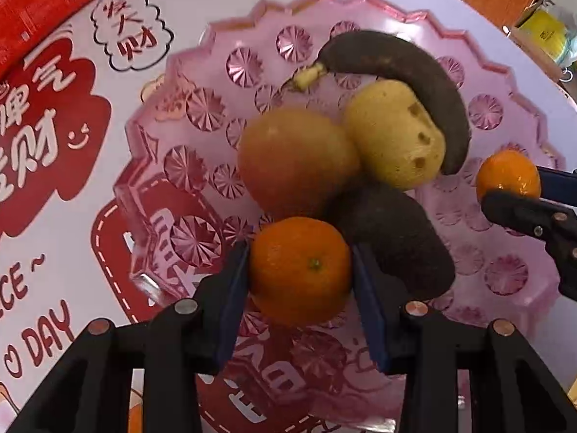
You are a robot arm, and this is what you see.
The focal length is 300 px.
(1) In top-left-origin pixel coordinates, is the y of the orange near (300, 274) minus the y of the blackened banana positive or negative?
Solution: positive
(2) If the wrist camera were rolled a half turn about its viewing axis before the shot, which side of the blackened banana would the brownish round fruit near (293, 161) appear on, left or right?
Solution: right
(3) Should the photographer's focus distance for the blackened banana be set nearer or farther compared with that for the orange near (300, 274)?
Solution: farther
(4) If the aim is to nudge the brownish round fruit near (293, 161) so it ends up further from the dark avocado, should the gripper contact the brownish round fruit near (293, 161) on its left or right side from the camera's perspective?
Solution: right
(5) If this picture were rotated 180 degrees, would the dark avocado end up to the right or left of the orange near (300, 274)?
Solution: left
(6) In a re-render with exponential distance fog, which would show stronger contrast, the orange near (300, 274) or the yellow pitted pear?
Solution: the orange
